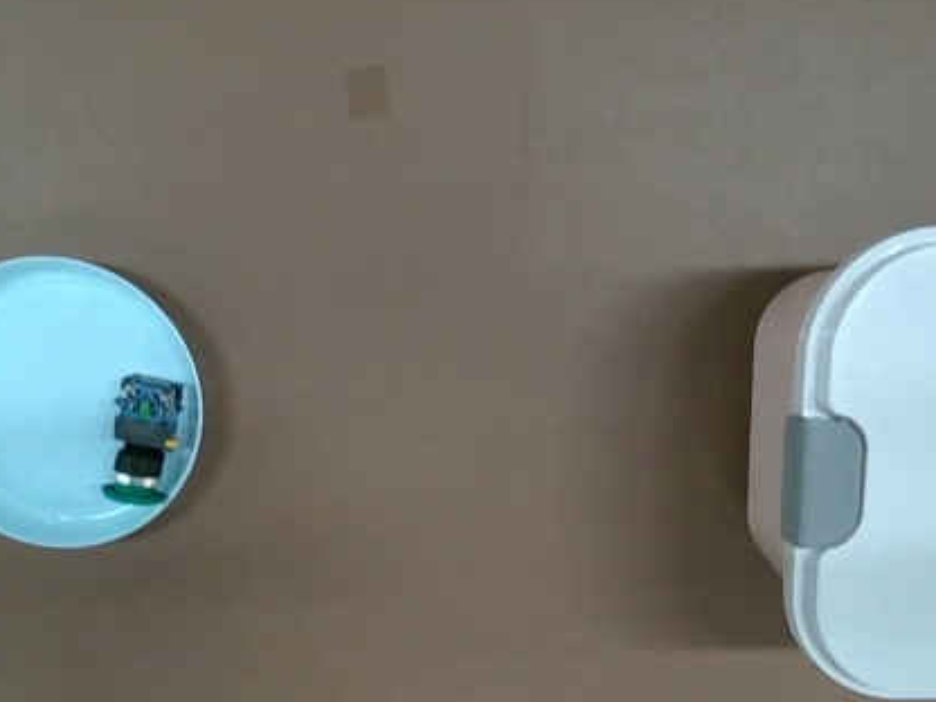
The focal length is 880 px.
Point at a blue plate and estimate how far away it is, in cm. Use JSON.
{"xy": [23, 354], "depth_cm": 55.5}
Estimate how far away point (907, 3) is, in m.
0.52
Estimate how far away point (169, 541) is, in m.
0.58
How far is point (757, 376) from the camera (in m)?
0.53
